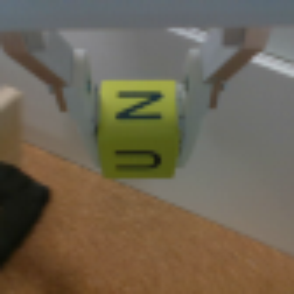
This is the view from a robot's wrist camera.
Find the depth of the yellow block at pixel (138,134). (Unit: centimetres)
17.4 centimetres
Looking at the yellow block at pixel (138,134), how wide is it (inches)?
1.4 inches
